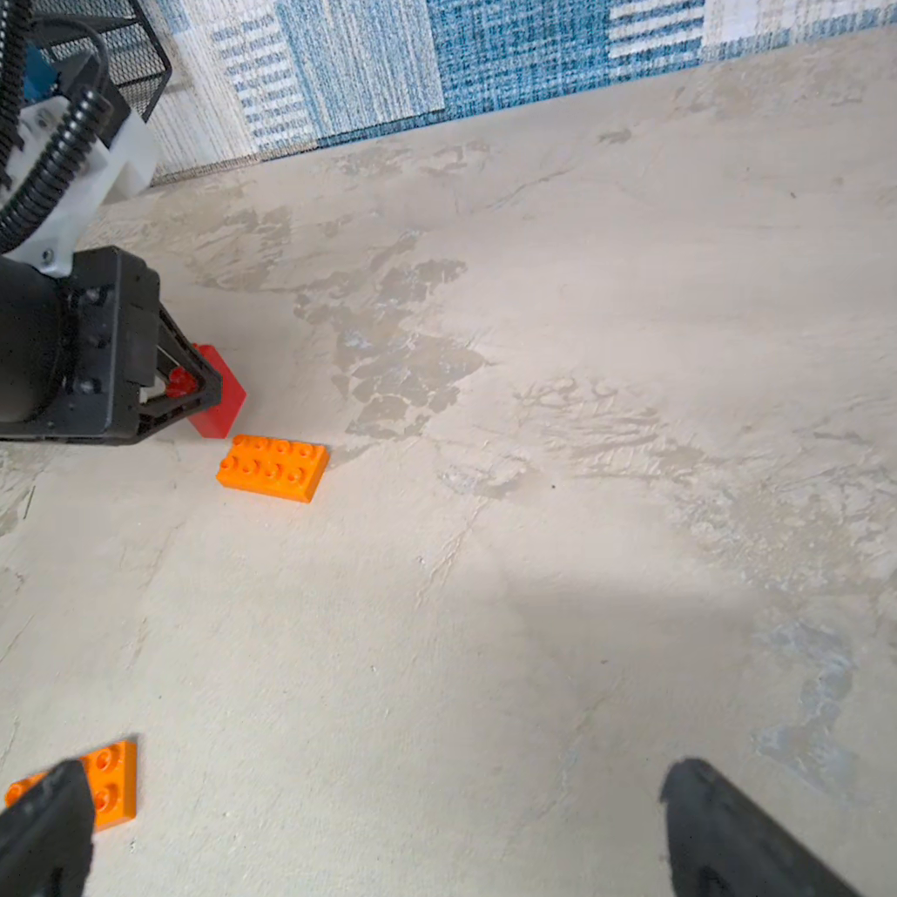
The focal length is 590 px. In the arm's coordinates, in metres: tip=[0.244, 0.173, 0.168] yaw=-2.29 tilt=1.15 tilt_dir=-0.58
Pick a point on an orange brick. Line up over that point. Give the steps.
Orange brick: at (271, 464)
Where the gripper would land: (511, 893)
Gap right in the picture ~ -0.112 m
Gap up in the picture ~ 0.196 m
Picture right, in the arm's axes = (cos(yaw), sin(yaw)) = (cos(-2.29), sin(-2.29)) = (-0.659, -0.752)
Picture up, in the arm's axes = (-sin(yaw), cos(yaw)) = (0.752, -0.659)
Move = gap right * picture right + gap up * picture up = -0.112 * (-0.659, -0.752) + 0.196 * (0.752, -0.659) = (0.221, -0.045) m
New position = tip + move = (0.244, 0.173) + (0.221, -0.045) = (0.465, 0.128) m
Length of the move = sqrt(0.221**2 + (-0.045)**2) = 0.226 m
Lined up already (within 0.02 m)? 0.226 >= 0.02, so no
